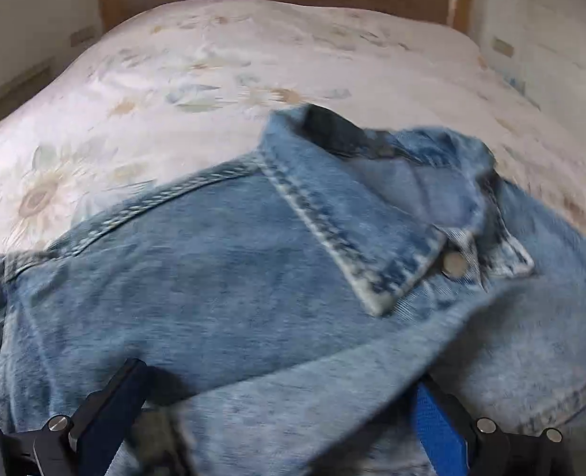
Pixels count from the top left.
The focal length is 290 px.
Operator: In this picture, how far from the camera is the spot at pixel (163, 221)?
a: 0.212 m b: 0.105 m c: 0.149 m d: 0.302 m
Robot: c
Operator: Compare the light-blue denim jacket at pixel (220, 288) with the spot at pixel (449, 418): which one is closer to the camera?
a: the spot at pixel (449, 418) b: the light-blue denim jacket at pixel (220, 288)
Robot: a
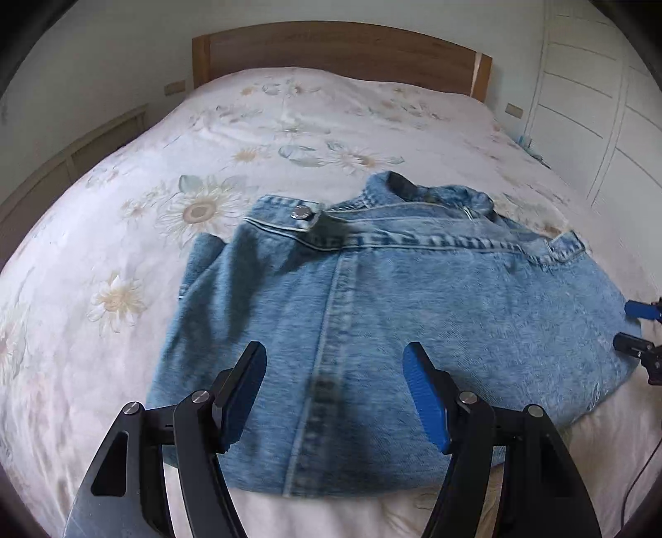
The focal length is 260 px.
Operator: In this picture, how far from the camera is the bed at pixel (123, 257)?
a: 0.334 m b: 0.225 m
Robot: b
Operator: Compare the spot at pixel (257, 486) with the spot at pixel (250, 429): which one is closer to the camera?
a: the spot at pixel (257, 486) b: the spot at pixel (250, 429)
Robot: a
